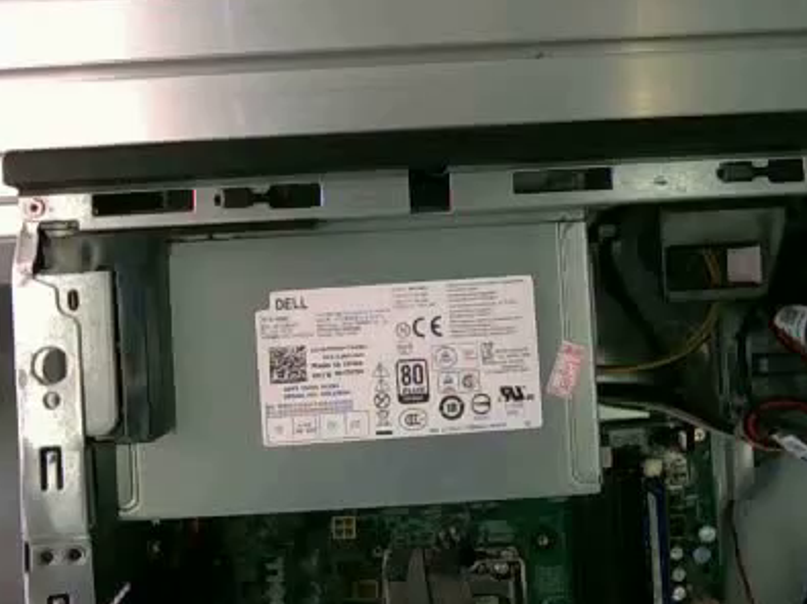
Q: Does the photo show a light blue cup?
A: Nope
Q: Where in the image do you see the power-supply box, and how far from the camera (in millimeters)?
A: (376, 366), 223 millimeters
